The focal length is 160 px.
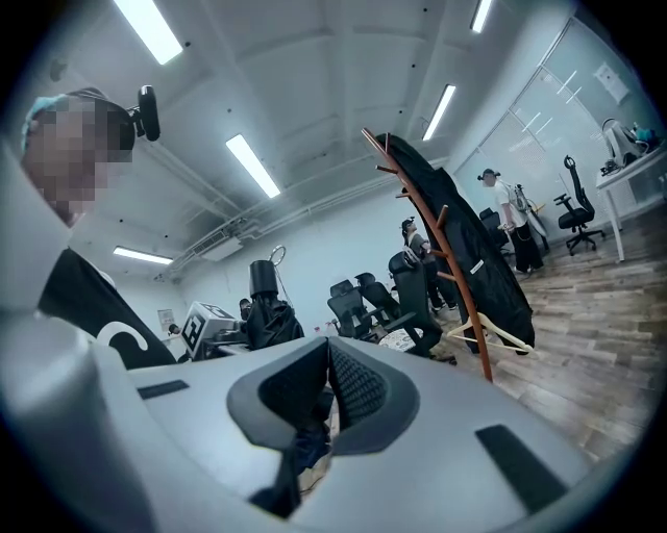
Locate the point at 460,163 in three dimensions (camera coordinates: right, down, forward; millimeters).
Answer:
(3237, -2556, 2959)

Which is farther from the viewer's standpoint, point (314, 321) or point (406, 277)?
point (314, 321)

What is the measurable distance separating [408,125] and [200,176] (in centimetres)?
458.2

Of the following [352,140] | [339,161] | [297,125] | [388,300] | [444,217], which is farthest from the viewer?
[339,161]

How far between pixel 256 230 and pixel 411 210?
3.65 m

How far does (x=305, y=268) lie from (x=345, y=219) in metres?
1.47

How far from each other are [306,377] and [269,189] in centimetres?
268.6

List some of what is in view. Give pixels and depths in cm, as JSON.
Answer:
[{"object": "rack", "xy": [442, 245], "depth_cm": 53.6}, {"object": "umbrella", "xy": [265, 307], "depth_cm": 20.0}]

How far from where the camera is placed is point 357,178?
3372 mm

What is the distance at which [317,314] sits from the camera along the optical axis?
3.35 m

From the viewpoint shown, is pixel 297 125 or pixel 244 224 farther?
pixel 244 224

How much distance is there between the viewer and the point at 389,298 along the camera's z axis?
1.86 metres

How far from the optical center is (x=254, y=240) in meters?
3.71

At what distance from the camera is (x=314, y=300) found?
341.4 centimetres

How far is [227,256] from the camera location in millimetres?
3749

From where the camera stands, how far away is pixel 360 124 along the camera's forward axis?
2626 mm

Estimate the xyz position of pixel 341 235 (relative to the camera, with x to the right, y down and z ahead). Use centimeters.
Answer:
(18.9, -65.0, 357.2)

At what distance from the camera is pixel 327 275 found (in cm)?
347.6
